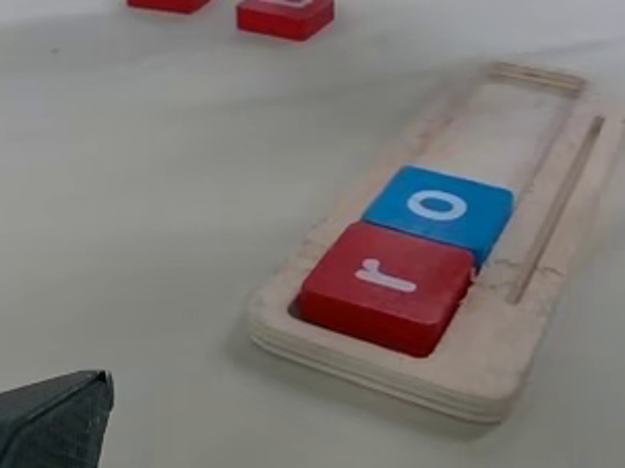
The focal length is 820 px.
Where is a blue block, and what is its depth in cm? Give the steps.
Location: (450, 210)
Edge pixels: (385, 186), (501, 230)
Size in pixels = √((501 - 385)² + (230 - 186)²) = 124 px
Actual size ≈ 3.1 cm
Distance = focal length · actual size / size in pixels = 820 · 3.1 / 124 = 20.5 cm
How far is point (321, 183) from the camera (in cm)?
24.8
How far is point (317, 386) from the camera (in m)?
0.19
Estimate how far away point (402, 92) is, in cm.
29.6
